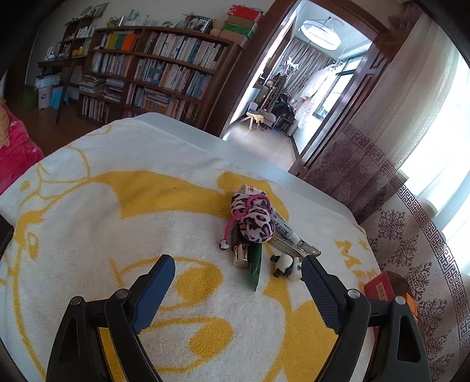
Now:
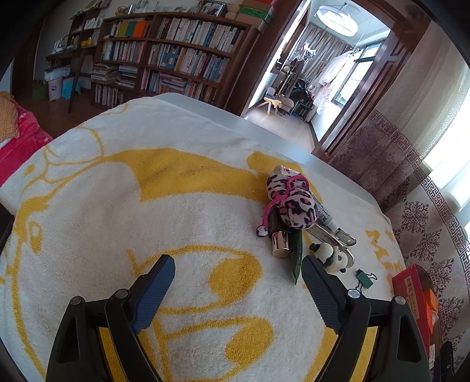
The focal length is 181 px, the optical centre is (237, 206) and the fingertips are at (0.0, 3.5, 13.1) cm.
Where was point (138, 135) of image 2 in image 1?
[120, 157]
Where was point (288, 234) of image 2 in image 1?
[248, 247]
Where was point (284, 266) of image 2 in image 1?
[244, 274]
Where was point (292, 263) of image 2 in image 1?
[250, 273]
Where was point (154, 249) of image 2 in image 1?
[131, 259]
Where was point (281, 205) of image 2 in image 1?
[241, 221]
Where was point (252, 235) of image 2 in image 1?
[215, 248]
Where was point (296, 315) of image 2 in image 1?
[255, 318]
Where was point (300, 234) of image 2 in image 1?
[261, 247]
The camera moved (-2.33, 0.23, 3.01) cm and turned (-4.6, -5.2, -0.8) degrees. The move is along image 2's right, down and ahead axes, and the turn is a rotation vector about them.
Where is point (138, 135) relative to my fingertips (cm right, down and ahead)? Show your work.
In image 1: (120, 157)
Lens distortion: too large to triangulate
Estimated depth ≈ 22.9 cm
Right of the camera ≈ -15.0 cm
Down from the camera ≈ -10.8 cm
From the fingertips = (right, down, depth) − fingertips = (-15.0, -10.8, 22.9) − (0.0, 3.5, 13.1) = (-15.0, -14.3, 9.8) cm
Between the fingers? no
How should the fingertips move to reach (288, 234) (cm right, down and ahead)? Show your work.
In image 1: (248, 247)
Lens distortion: too large to triangulate
Estimated depth ≈ 19.1 cm
Right of the camera ≈ 5.6 cm
Down from the camera ≈ 3.1 cm
From the fingertips = (right, down, depth) − fingertips = (5.6, 3.1, 19.1) − (0.0, 3.5, 13.1) = (5.6, -0.4, 6.0) cm
Between the fingers? no
